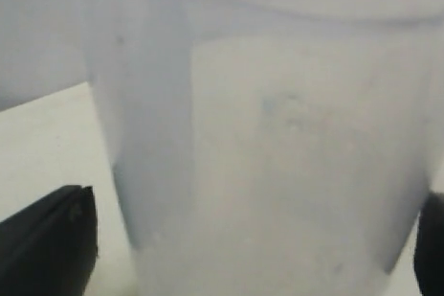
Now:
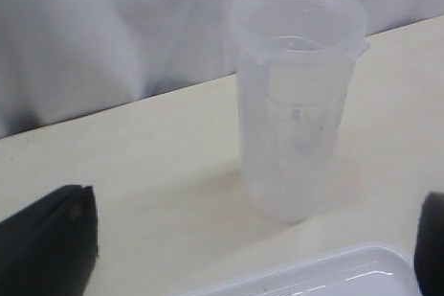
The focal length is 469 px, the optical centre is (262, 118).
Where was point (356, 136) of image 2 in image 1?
[357, 154]
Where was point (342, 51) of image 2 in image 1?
out of view
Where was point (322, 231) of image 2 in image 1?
out of view
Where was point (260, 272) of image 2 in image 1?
out of view
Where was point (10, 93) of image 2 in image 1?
out of view
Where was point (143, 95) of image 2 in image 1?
out of view
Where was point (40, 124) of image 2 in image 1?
out of view
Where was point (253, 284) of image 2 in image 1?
out of view
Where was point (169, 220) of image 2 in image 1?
out of view
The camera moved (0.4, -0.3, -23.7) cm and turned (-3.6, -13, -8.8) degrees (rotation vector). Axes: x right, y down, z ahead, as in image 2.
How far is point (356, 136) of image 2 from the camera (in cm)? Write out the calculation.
In image 1: (357, 154)
Lens distortion: small
With the camera's turn undone = (357, 154) rotated by (3.6, 13, 8.8) degrees = (469, 150)
Disparity in x = 469 - 356 = 113 px
Pixels from centre = 469 - 262 = 207 px
Depth = (focal length × move right - pixels from centre × move ahead) / disparity = (469 × 0.4 - 207 × (-23.7)) / 113 = (187.6 - (-4905.9)) / 113 = 5093.5 / 113 = 45.1 cm
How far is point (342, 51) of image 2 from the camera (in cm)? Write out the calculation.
In image 1: out of view, so can't triangulate
Estimated depth ≈ 26.3 cm
